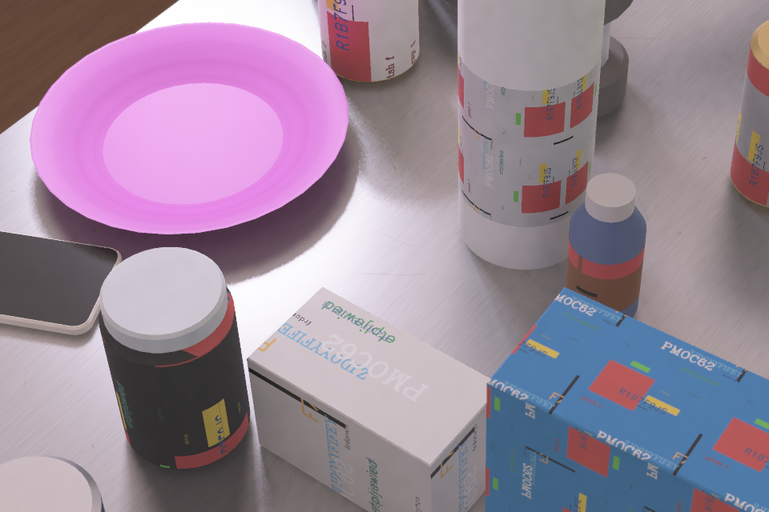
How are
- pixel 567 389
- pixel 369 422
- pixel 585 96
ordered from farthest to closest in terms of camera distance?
pixel 585 96 → pixel 369 422 → pixel 567 389

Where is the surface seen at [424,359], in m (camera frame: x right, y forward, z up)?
(0.023, 0.934, -0.059)

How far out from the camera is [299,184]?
1127 mm

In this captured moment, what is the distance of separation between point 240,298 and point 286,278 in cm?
3.4

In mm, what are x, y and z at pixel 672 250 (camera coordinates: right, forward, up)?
(192, 1099, 4)

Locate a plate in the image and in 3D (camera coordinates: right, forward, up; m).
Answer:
(189, 128), at (-0.141, 1.195, 0.093)

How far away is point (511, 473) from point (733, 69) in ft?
2.137

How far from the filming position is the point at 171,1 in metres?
2.670

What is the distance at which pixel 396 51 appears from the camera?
121.0 centimetres

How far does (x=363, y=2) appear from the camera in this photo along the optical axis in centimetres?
117.0

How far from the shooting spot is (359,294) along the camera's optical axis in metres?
1.081

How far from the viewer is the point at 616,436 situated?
601 millimetres

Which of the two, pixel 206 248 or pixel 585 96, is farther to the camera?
pixel 206 248

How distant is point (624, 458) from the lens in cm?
60.0

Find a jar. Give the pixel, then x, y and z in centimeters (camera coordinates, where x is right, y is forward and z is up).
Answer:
(175, 357), at (-11.6, 91.2, -5.6)

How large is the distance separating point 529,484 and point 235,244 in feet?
1.656

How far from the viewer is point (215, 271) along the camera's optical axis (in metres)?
0.932

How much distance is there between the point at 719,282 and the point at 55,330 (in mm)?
433

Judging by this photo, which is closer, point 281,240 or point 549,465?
point 549,465
